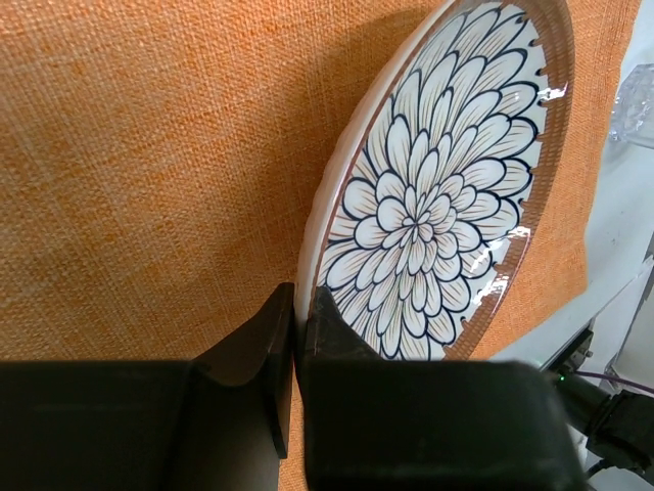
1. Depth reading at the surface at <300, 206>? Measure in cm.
16.9
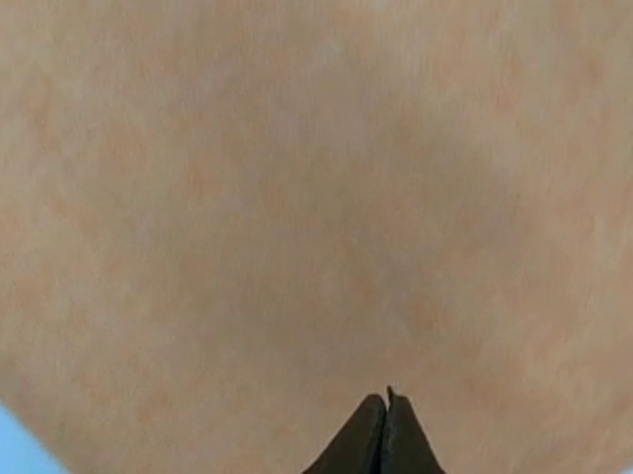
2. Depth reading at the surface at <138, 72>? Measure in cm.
27.7
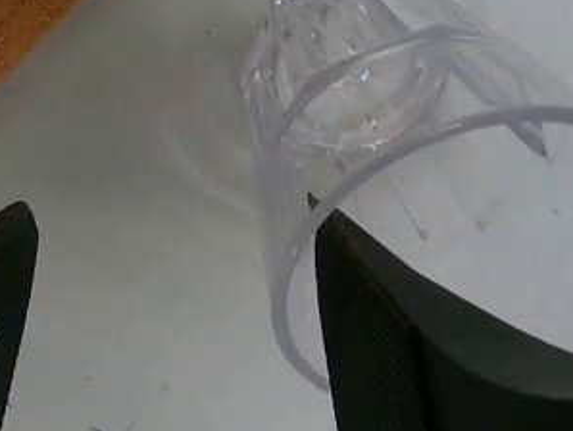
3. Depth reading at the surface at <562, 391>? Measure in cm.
6.8
